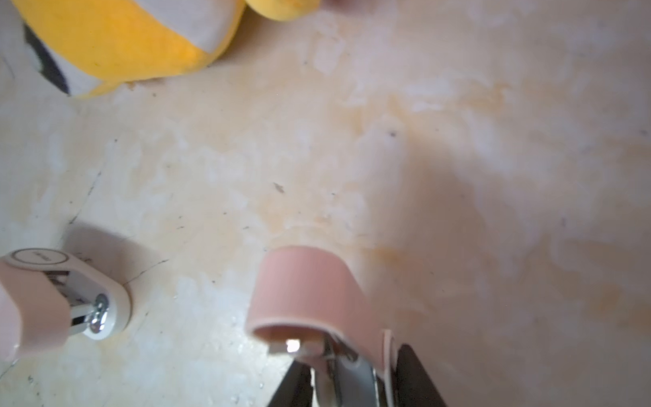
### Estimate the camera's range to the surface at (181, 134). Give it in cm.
15.4

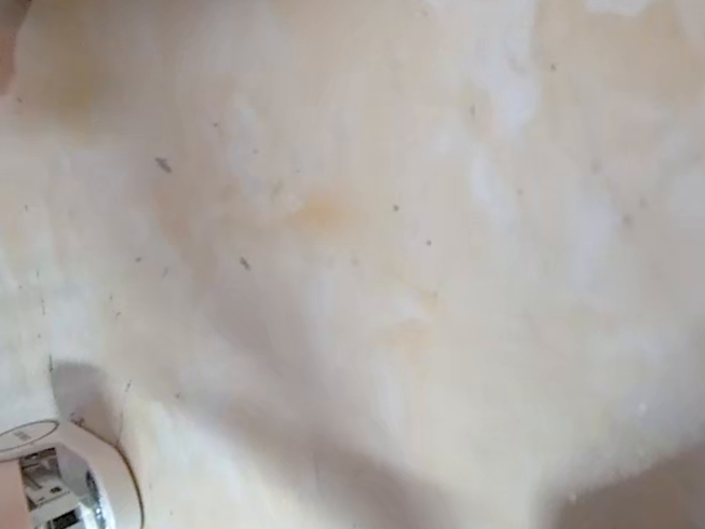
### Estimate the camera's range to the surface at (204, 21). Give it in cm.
13.9

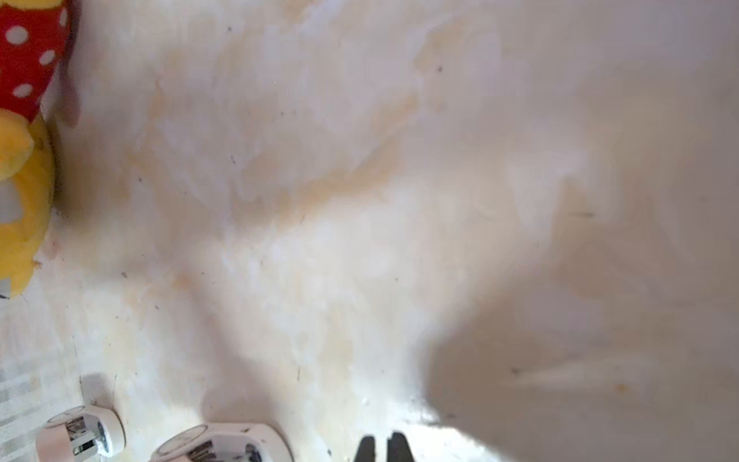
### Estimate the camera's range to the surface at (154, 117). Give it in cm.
16.4

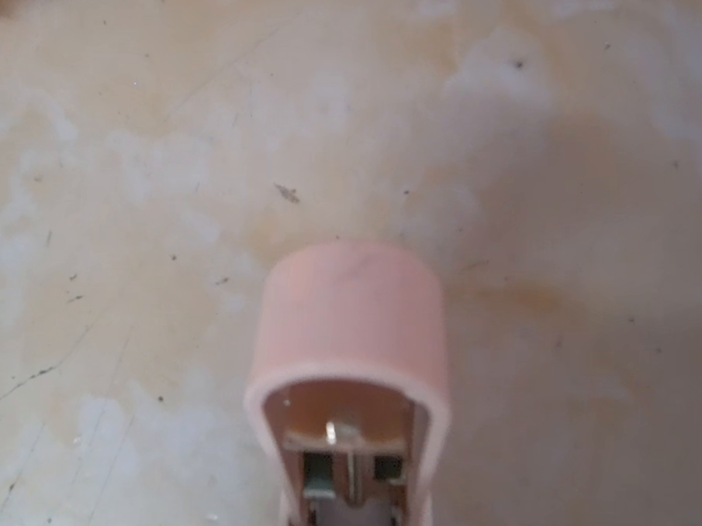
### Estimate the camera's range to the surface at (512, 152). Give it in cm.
12.4

